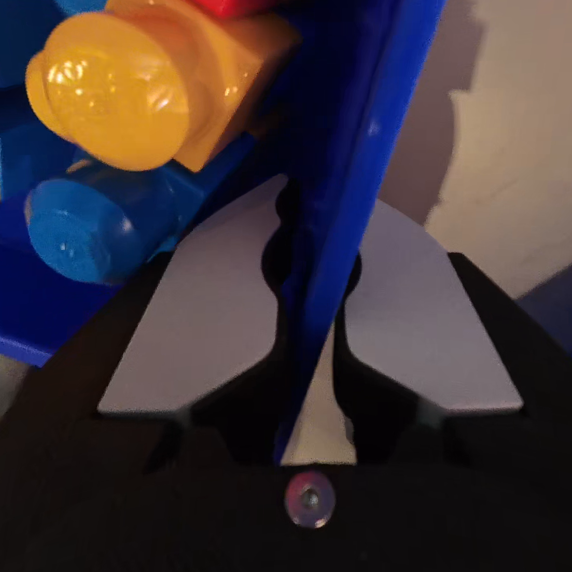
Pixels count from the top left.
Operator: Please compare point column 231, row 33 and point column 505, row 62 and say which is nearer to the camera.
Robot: Point column 231, row 33.
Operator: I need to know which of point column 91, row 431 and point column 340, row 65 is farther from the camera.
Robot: Point column 340, row 65.
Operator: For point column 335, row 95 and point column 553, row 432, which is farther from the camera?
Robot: Point column 335, row 95.
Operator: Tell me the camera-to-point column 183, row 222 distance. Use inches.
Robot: 4.2 inches.
